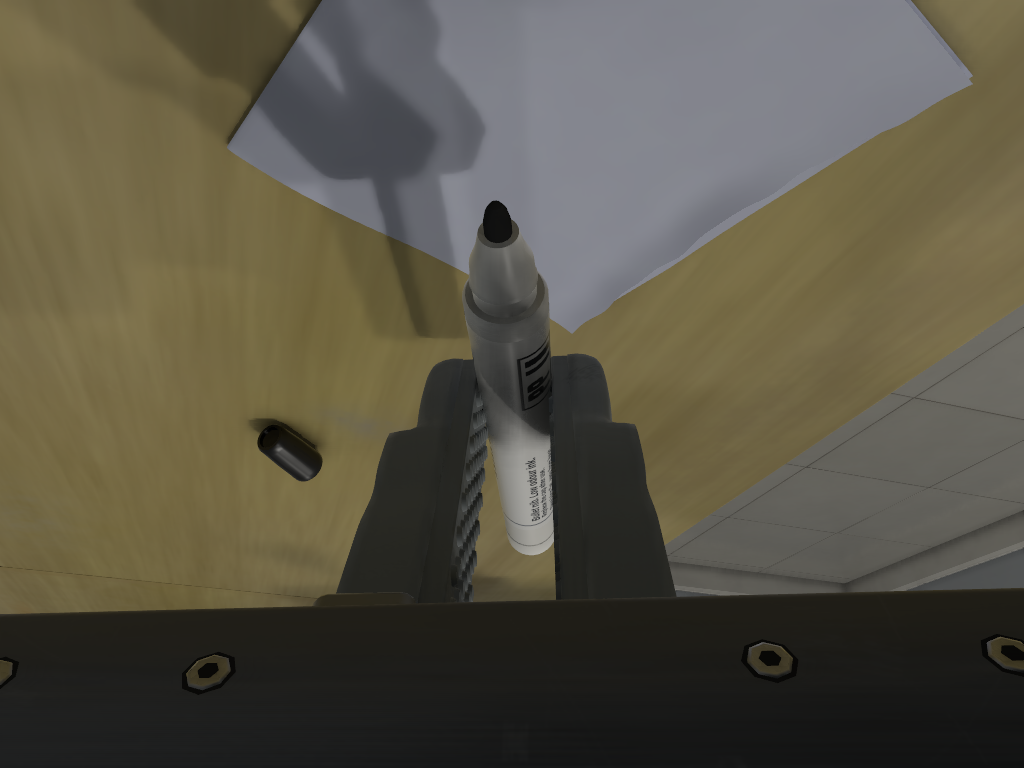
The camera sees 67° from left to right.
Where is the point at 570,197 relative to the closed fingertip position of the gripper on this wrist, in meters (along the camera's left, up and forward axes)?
(-0.013, 0.049, 0.026)

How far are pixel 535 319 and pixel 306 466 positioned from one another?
8.09 inches

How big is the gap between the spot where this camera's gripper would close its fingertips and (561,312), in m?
0.070

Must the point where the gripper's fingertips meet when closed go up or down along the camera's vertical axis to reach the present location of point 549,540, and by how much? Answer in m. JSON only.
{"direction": "down", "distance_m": 0.042}

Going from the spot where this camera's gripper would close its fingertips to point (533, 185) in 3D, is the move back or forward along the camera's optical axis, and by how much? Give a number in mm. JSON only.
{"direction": "forward", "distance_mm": 22}

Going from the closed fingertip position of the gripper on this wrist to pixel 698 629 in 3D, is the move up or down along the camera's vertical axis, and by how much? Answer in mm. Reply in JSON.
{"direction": "down", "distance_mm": 20}

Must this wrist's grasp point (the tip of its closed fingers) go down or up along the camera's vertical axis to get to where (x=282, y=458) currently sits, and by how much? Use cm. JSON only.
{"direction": "down", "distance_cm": 2.6}

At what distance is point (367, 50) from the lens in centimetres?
15.3

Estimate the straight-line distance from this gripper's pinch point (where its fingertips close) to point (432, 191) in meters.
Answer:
0.058

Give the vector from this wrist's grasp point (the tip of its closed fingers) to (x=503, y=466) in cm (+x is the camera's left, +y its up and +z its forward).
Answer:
(0.3, -1.6, 1.0)

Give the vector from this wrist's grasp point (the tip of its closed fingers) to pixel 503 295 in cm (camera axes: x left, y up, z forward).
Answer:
(0.3, 1.7, -4.4)

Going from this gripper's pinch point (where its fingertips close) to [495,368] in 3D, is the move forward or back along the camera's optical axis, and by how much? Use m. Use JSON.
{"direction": "back", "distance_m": 0.028}

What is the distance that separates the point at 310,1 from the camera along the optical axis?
0.148 metres

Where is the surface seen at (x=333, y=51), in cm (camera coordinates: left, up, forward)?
(3.6, 6.6, 15.4)

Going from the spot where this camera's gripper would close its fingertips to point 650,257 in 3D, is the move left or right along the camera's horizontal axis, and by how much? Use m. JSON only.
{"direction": "right", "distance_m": 0.036}

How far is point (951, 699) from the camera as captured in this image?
63 mm

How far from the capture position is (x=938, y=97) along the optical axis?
15.9 centimetres

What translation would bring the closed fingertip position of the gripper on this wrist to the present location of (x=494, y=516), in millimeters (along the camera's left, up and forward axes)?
(10, -62, 218)
